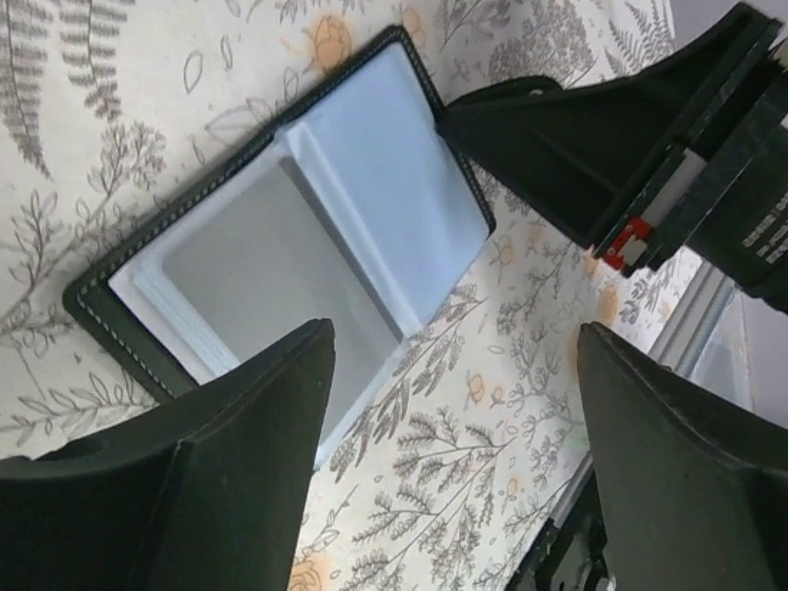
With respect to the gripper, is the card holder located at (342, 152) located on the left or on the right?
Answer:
Left.
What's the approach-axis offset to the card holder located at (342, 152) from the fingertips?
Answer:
Approximately 3.3 in.
